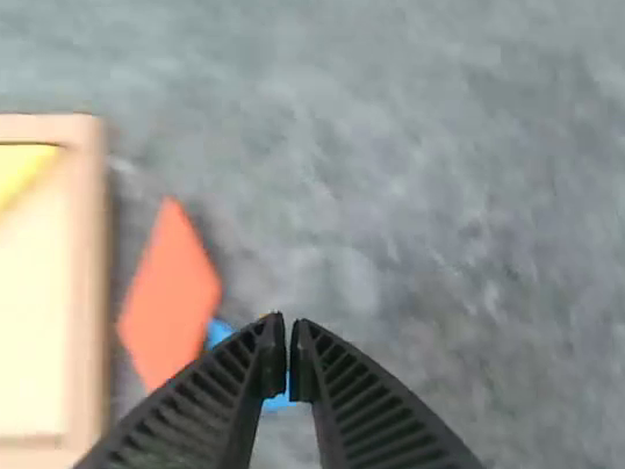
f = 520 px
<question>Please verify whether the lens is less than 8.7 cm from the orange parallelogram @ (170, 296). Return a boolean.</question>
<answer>False</answer>
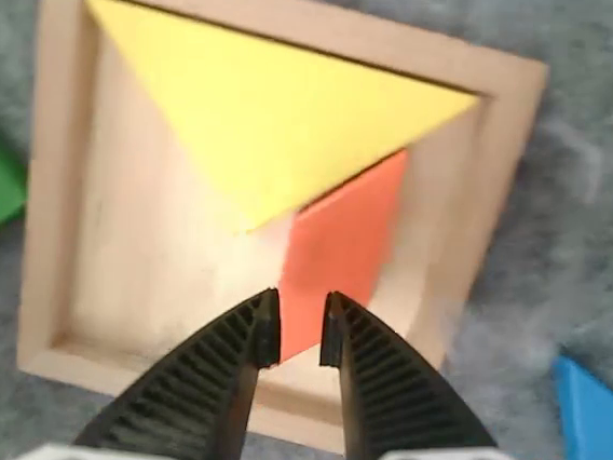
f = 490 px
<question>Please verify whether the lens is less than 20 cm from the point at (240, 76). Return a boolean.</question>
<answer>True</answer>
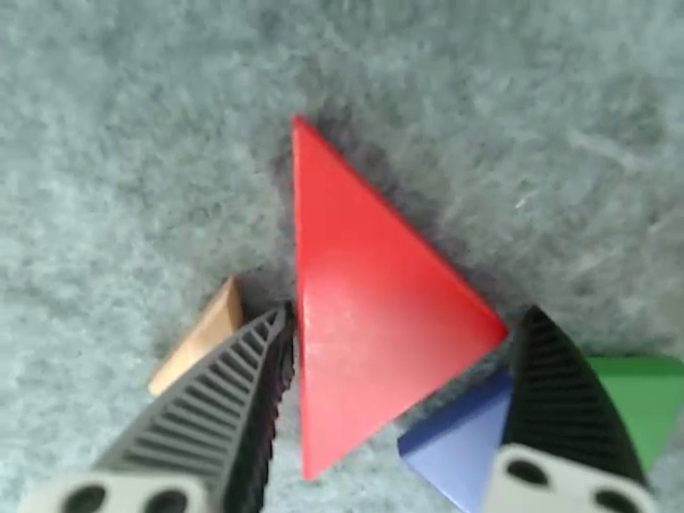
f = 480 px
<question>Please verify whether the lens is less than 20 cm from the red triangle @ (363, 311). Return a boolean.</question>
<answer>True</answer>
